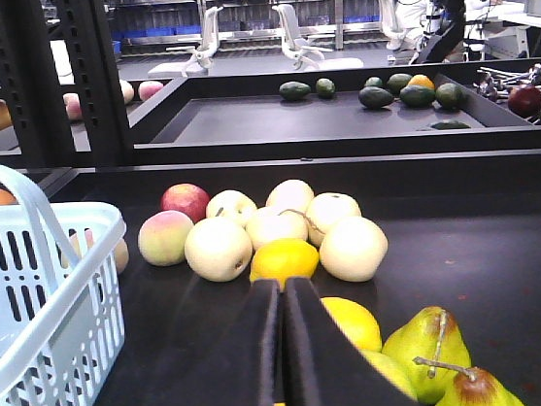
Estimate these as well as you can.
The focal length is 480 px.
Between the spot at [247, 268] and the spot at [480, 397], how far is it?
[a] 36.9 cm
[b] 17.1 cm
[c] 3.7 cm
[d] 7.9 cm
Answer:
a
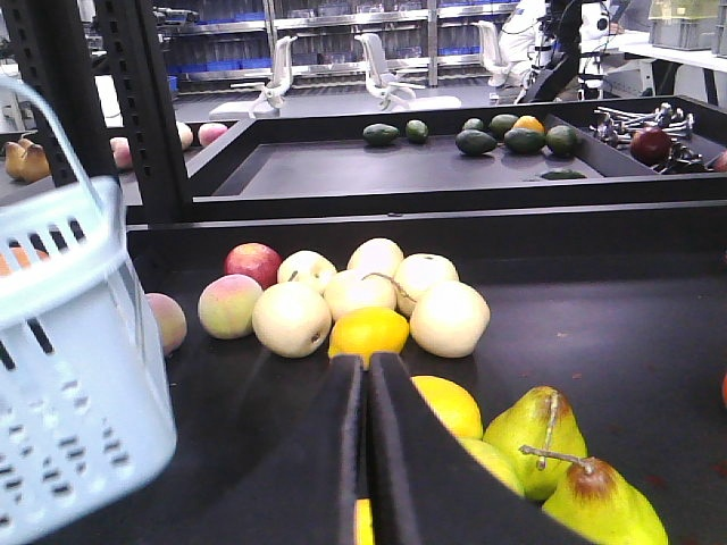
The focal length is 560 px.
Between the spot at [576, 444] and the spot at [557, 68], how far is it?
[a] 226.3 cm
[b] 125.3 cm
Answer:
a
